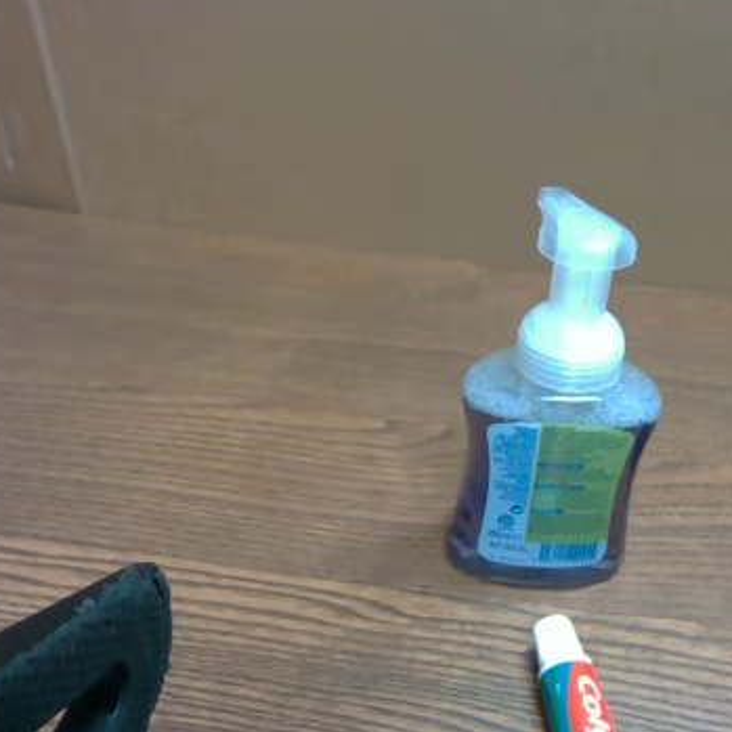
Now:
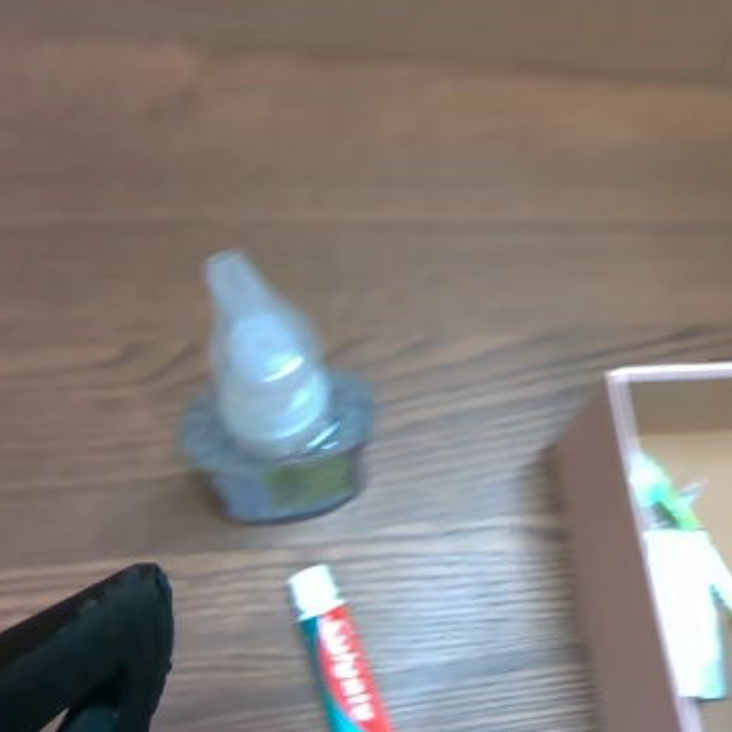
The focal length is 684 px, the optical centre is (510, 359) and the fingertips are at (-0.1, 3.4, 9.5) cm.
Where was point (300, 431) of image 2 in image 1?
[594, 361]
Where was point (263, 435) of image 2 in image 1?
[555, 350]
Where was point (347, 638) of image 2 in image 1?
[594, 701]
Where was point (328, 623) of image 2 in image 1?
[572, 676]
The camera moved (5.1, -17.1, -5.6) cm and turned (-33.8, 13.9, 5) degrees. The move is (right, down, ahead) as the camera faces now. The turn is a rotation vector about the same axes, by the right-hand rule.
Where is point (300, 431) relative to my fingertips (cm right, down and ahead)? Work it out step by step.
Match in image 1: (594, 361)
Lens distortion: small
Without the rotation = (594, 361) rotated by (33.8, -13.9, -5) degrees = (401, -99)
Disparity in y = -99 - 431 = -530 px
Pixels from centre = -99 - 359 = -458 px
Depth = (focal length · move down - pixels from centre · move ahead) / disparity = (684 · (-17.1) - (-458) · (-5.6)) / (-530) = (-11696.4 - 2564.8) / (-530) = -14261.2 / (-530) = 26.9 cm
Right of the camera = (x - centre x) · depth / focal length = (300 - 510) · 26.9 / 684 = -8.3 cm
Down from the camera = (y - centre y) · depth / focal length = (431 - 359) · 26.9 / 684 = 2.8 cm
From the fingertips = (right, down, depth) - fingertips = (-8.3, 2.8, 26.9) - (-0.1, 3.4, 9.5) = (-8.2, -0.6, 17.4) cm
Between the fingers? no
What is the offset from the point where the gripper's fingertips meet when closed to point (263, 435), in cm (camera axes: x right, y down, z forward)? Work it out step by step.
Match in image 1: (555, 350)
Lens distortion: small
Without the rotation = (555, 350) rotated by (33.8, -13.9, -5) degrees = (352, -115)
Disparity in y = -115 - 435 = -550 px
Pixels from centre = -115 - 359 = -474 px
Depth = (focal length · move down - pixels from centre · move ahead) / disparity = (684 · (-17.1) - (-474) · (-5.6)) / (-550) = (-11696.4 - 2654.4) / (-550) = -14350.8 / (-550) = 26.1 cm
Right of the camera = (x - centre x) · depth / focal length = (263 - 510) · 26.1 / 684 = -9.4 cm
Down from the camera = (y - centre y) · depth / focal length = (435 - 359) · 26.1 / 684 = 2.9 cm
From the fingertips = (right, down, depth) - fingertips = (-9.4, 2.9, 26.1) - (-0.1, 3.4, 9.5) = (-9.3, -0.5, 16.6) cm
Between the fingers? no
